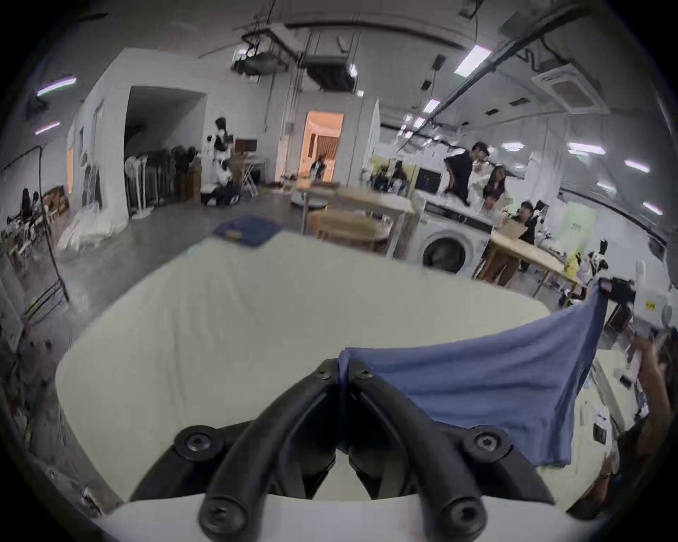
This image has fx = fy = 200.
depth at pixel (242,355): 38 centimeters
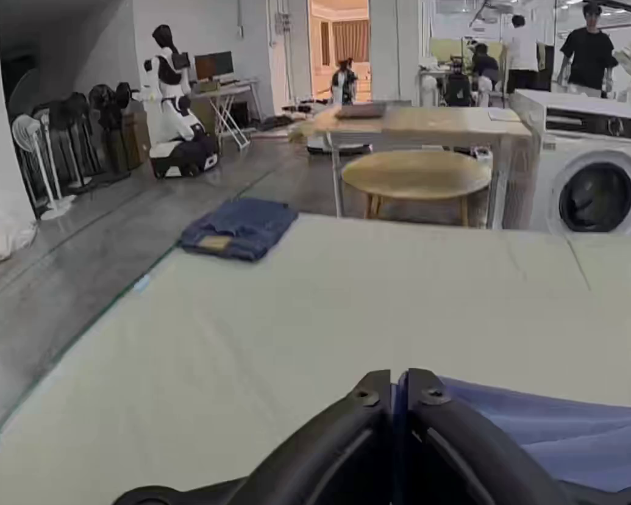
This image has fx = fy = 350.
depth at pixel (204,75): 447 centimeters
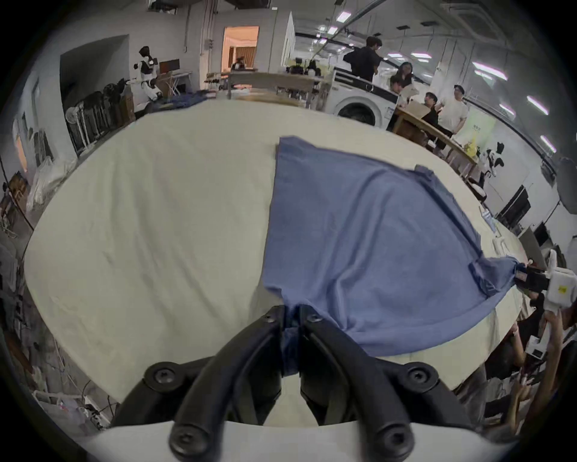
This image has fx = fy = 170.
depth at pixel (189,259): 18 centimeters
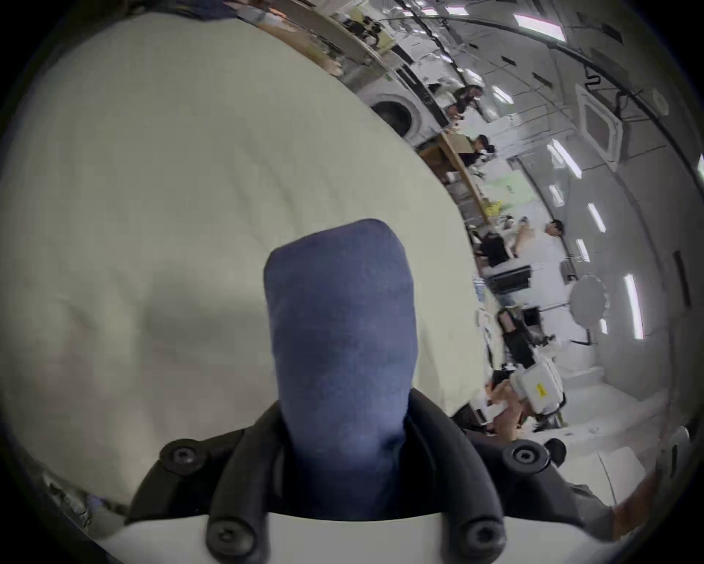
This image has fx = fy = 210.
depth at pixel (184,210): 15 centimeters
